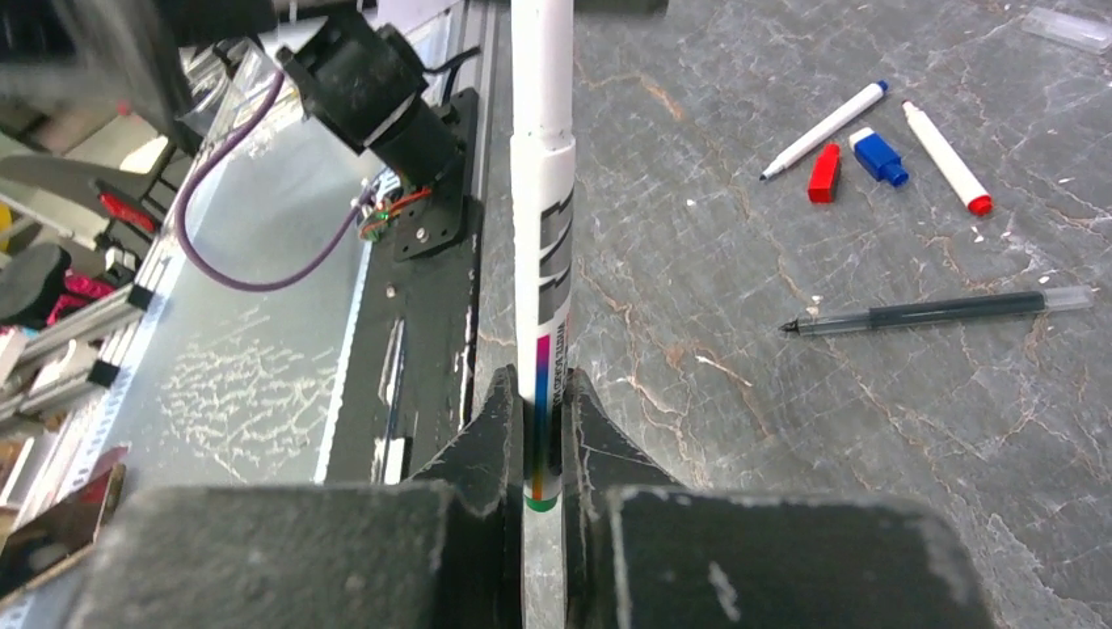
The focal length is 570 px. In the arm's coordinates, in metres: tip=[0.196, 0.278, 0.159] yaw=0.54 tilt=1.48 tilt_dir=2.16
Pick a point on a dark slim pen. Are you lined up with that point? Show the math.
Dark slim pen: at (1072, 298)
Spot straight below the gripper: (698, 513)
Gap right in the image ≈ 0.165 m
Gap up in the image ≈ 0.063 m
Image right, in the arm's axes = (cos(yaw), sin(yaw)) = (cos(0.54), sin(0.54)) = (0.858, 0.514)
Image up, in the arm's axes = (-sin(yaw), cos(yaw)) = (-0.514, 0.858)
Move = gap right · image right + gap up · image up = 0.165 · (0.858, 0.514) + 0.063 · (-0.514, 0.858) = (0.109, 0.139) m
Target = tip + move = (0.196, 0.278) + (0.109, 0.139) = (0.305, 0.417) m
Length of the move = √(0.109² + 0.139²) = 0.177 m
Lined up (within 0.02 m)? 0.177 ≥ 0.02, so no
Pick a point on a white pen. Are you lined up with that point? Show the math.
White pen: at (870, 95)
Spot straight below the gripper: (698, 513)
Gap right in the image ≈ 0.133 m
Gap up in the image ≈ 0.214 m
Image right, in the arm's axes = (cos(yaw), sin(yaw)) = (cos(0.54), sin(0.54)) = (0.858, 0.514)
Image up, in the arm's axes = (-sin(yaw), cos(yaw)) = (-0.514, 0.858)
Move = gap right · image right + gap up · image up = 0.133 · (0.858, 0.514) + 0.214 · (-0.514, 0.858) = (0.004, 0.252) m
Target = tip + move = (0.196, 0.278) + (0.004, 0.252) = (0.200, 0.530) m
Length of the move = √(0.004² + 0.252²) = 0.252 m
Lined up (within 0.02 m)? 0.252 ≥ 0.02, so no
